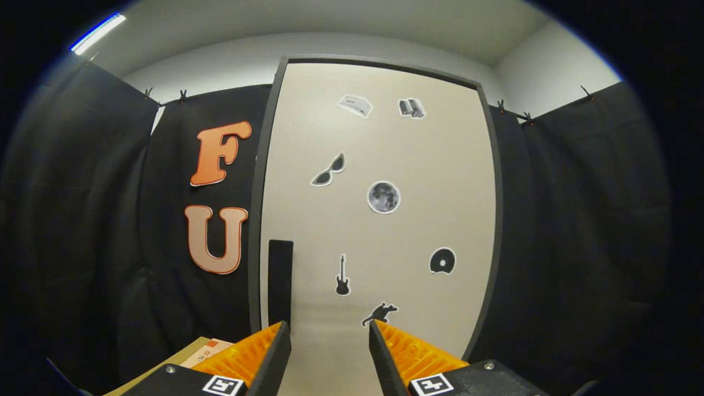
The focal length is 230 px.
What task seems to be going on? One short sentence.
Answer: The gripper is facing a pale panel with cut-out pictures on it, but no clear task is visible.
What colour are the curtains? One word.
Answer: Black
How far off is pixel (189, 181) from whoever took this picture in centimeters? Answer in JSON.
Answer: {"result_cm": 75.2}
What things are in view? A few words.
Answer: Pale panel, picture cut-outs, two letters, dark curtains, clips, light, gripper fingers
